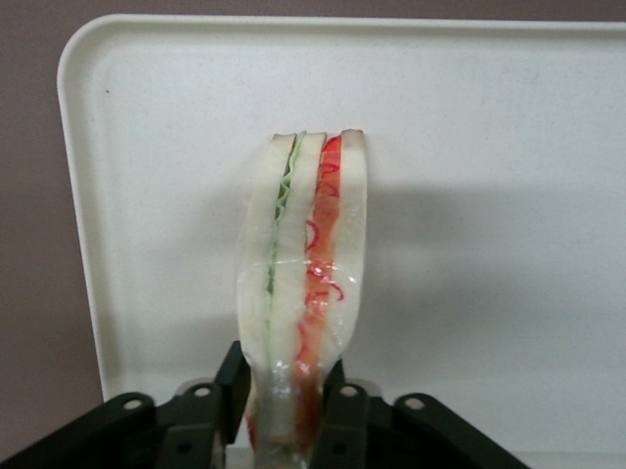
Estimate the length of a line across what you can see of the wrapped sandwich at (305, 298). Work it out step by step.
Real size ≈ 4.8 cm
Edge pixels: (237, 292), (359, 304)
Size in pixels = √((359 - 237)² + (304 - 292)²) = 123 px
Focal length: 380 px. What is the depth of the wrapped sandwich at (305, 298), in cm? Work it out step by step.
Distance from the camera = focal length × real size / size in pixels = 380 × 4.8 / 123 = 14.8 cm
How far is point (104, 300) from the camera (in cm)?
21.5
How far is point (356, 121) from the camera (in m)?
0.192
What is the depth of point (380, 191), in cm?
20.1
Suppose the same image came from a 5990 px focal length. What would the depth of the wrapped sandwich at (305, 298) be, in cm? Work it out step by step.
Distance from the camera = focal length × real size / size in pixels = 5990 × 4.8 / 123 = 233.8 cm
